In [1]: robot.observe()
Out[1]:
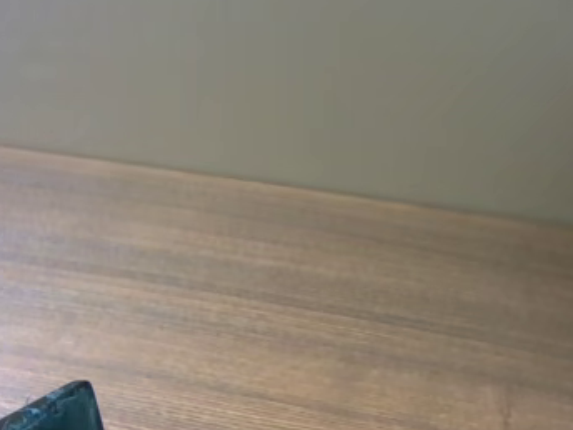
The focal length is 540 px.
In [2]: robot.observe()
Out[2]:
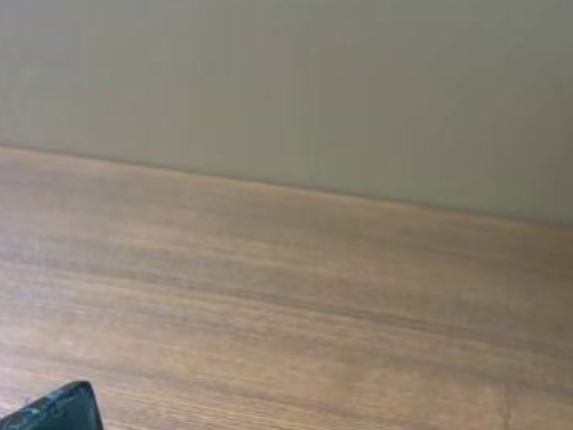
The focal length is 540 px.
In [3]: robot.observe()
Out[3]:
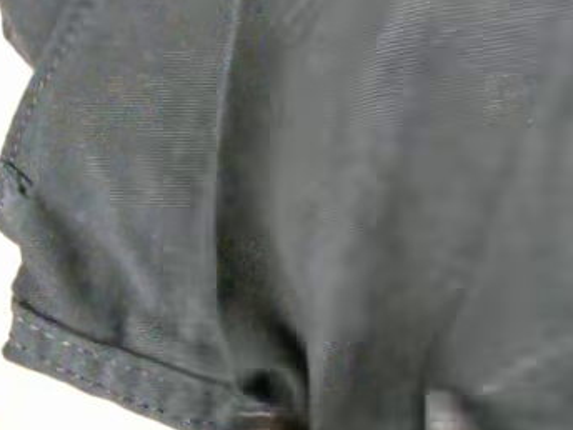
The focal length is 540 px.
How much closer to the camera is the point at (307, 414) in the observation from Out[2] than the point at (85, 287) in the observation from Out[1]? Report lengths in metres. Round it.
0.11
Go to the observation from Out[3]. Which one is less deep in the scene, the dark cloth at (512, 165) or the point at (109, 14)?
dark cloth at (512, 165)
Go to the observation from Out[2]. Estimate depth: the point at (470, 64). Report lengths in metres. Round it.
0.52
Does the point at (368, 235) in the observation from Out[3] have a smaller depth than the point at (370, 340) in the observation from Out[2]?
Yes
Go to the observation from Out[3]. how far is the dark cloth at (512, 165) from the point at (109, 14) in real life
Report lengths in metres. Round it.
0.10
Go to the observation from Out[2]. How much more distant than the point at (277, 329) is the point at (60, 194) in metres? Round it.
0.20
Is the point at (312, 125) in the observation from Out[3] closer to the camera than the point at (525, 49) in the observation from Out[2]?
Yes
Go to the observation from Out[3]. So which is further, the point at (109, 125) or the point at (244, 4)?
point at (109, 125)
